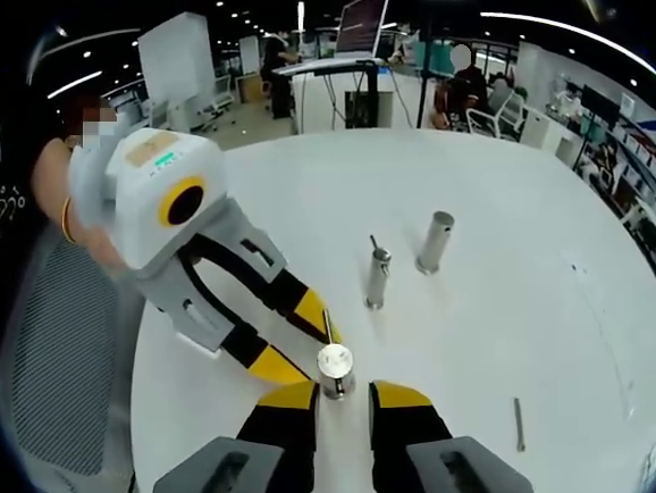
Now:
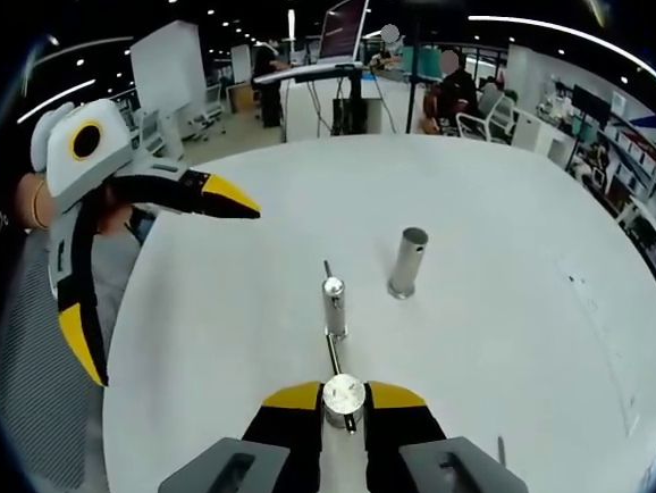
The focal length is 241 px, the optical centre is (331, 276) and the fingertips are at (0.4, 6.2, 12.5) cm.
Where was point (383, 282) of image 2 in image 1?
[411, 259]
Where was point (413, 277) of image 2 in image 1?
[439, 256]
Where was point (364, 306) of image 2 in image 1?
[396, 279]
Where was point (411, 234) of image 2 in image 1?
[439, 216]
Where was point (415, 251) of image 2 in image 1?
[444, 231]
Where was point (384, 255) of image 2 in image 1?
[410, 236]
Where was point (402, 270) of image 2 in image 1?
[430, 249]
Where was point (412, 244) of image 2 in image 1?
[440, 225]
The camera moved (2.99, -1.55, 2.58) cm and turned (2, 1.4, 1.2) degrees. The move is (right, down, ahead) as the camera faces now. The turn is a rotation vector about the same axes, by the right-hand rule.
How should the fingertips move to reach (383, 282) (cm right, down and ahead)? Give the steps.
In image 1: (411, 259)
Lens distortion: too large to triangulate
Estimated depth ≈ 22.1 cm
Right of the camera = (x − centre x) × depth / focal length = (383 − 331) × 22.1 / 241 = 4.8 cm
Down from the camera = (y − centre y) × depth / focal length = (282 − 276) × 22.1 / 241 = 0.6 cm
Offset = (right, down, depth) − fingertips = (4.8, 0.6, 22.1) − (0.4, 6.2, 12.5) = (4.4, -5.6, 9.6) cm
Would closing now pinch that exact spot? no
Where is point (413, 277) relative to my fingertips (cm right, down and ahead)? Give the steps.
In image 1: (439, 256)
Lens distortion: too large to triangulate
Estimated depth ≈ 19.1 cm
Right of the camera ≈ 6.7 cm
Down from the camera ≈ 0.1 cm
Offset = (right, down, depth) − fingertips = (6.7, 0.1, 19.1) − (0.4, 6.2, 12.5) = (6.3, -6.1, 6.6) cm
Would closing now pinch that exact spot? no
